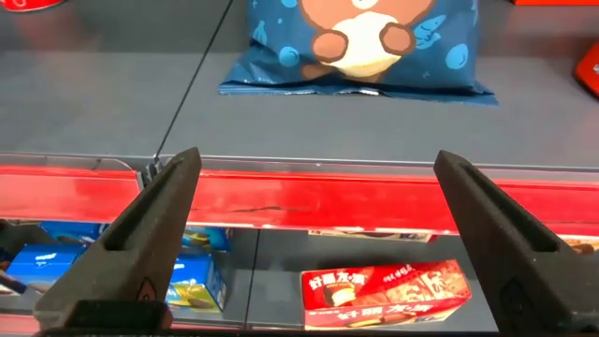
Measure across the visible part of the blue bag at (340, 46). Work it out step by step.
True size ≈ 15.9 cm
Endpoints: (251, 43), (475, 51)
Size in the image = √((475 - 251)² + (51 - 43)²) = 224 px
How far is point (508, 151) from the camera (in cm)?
19.5
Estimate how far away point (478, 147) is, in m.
0.197
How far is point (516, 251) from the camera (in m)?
0.076
